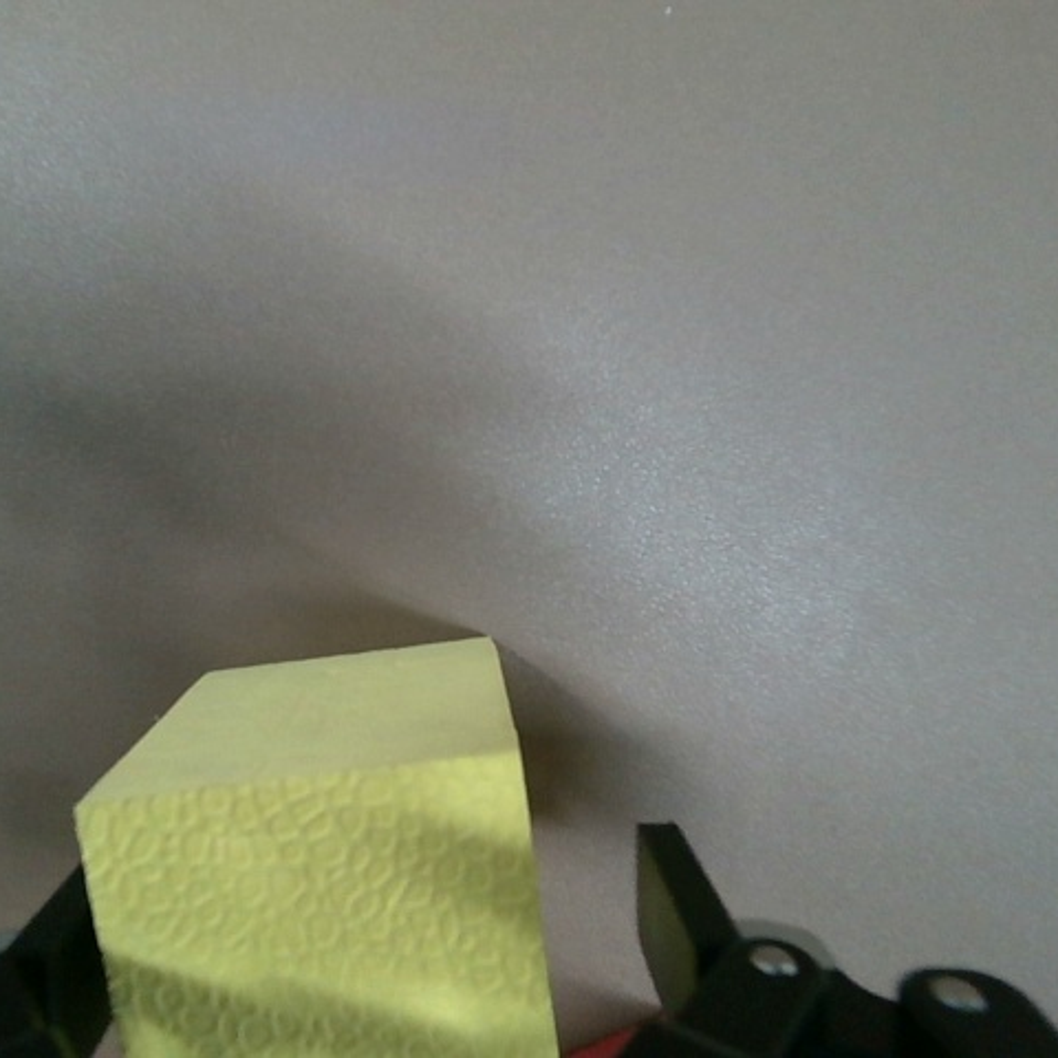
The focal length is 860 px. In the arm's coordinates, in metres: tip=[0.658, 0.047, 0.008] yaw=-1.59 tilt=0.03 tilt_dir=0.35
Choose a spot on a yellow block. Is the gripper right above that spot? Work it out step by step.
Yellow block: at (307, 858)
Where the gripper would land: (396, 843)
Error right in the picture ≈ -0.007 m
Error up in the picture ≈ 0.023 m
Picture right, in the arm's axes = (cos(yaw), sin(yaw)) = (cos(-1.59), sin(-1.59)) = (-0.019, -1.000)
Picture up, in the arm's axes = (-sin(yaw), cos(yaw)) = (1.000, -0.019)
Move = error right · picture right + error up · picture up = -0.007 · (-0.019, -1.000) + 0.023 · (1.000, -0.019) = (0.023, 0.007) m
New position = tip + move = (0.658, 0.047) + (0.023, 0.007) = (0.681, 0.054) m
Distance to move = √(0.023² + 0.007²) = 0.024 m
Lined up (within 0.02 m)? 0.024 ≥ 0.02, so no
